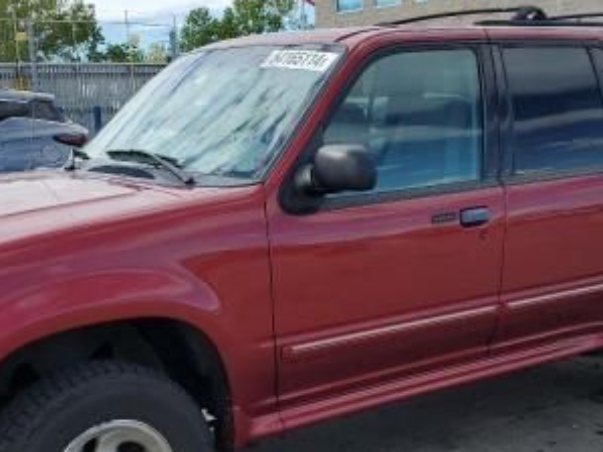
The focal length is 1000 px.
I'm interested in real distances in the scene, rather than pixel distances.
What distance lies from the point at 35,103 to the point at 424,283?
6682mm

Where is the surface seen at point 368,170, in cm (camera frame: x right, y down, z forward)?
(22, -18, 336)

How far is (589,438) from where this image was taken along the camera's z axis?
4590 millimetres

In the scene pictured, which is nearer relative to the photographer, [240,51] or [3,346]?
[3,346]

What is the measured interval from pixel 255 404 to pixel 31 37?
1887 centimetres

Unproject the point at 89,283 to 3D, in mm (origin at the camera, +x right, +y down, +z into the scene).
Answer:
(-640, 175, 3020)

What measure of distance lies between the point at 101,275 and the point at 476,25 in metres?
2.07

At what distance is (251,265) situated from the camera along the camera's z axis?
11.0 feet

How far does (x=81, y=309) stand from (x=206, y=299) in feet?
1.45

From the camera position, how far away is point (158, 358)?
351cm

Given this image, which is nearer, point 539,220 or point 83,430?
point 83,430

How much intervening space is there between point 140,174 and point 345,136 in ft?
2.59

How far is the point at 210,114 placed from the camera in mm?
3973

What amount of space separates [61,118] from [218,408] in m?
6.96

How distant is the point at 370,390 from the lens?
3787mm

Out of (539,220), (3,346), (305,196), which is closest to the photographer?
(3,346)

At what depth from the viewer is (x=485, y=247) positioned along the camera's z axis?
3.99 m

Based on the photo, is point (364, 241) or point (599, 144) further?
point (599, 144)

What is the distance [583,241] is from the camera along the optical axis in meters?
4.37

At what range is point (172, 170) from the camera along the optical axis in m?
3.69

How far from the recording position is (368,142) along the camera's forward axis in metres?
3.75

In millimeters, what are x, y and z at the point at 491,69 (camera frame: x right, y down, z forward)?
(779, -639, 4145)

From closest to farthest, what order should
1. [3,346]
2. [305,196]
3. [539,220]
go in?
[3,346] → [305,196] → [539,220]
